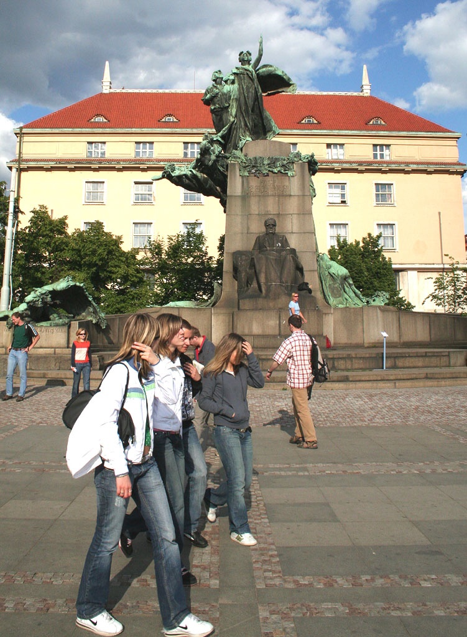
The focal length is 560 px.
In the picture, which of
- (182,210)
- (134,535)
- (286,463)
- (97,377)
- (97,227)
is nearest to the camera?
(134,535)

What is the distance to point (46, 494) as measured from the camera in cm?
491

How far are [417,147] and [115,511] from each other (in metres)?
53.1

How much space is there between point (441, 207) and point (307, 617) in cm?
5166

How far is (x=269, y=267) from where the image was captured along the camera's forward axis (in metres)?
14.7

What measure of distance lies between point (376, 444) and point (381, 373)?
5338 millimetres

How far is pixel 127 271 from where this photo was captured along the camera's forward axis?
36594 millimetres

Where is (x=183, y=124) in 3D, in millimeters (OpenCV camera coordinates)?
(-4702, -18141, 52188)

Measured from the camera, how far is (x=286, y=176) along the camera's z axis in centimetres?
1620

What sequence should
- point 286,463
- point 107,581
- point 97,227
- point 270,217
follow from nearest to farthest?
1. point 107,581
2. point 286,463
3. point 270,217
4. point 97,227

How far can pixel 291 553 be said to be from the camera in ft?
12.1

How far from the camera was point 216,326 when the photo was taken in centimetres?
1487

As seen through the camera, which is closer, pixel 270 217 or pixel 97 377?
pixel 97 377

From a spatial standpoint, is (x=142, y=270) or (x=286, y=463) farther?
(x=142, y=270)

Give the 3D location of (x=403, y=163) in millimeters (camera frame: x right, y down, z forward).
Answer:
(15077, -13674, 49469)

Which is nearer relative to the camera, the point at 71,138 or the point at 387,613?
the point at 387,613

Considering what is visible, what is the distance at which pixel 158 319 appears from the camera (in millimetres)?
3354

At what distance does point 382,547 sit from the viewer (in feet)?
12.3

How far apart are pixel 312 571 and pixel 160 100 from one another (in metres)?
58.5

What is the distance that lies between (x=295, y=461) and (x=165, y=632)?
3624 millimetres

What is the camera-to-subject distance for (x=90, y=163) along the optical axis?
160 feet

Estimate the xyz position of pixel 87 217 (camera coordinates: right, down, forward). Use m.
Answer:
(-12.90, -8.92, 49.34)

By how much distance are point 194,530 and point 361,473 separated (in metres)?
2.38
